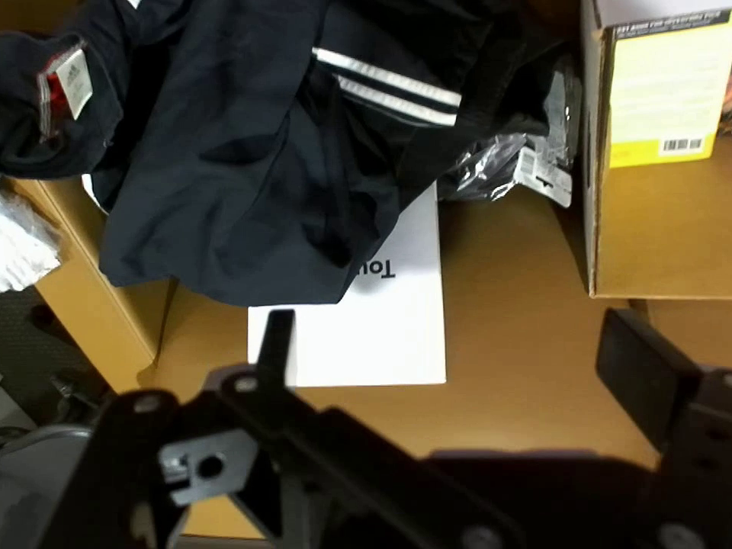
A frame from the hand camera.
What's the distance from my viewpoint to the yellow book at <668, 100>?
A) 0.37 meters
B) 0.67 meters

B) 0.67 meters

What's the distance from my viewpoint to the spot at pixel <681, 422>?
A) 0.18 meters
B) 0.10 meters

B) 0.10 meters

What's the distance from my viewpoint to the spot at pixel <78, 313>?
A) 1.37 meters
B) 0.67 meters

B) 0.67 meters

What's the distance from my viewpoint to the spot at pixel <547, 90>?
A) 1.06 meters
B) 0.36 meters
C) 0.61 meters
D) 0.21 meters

C) 0.61 meters

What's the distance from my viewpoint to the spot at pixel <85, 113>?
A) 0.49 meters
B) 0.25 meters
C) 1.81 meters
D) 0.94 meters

A) 0.49 meters

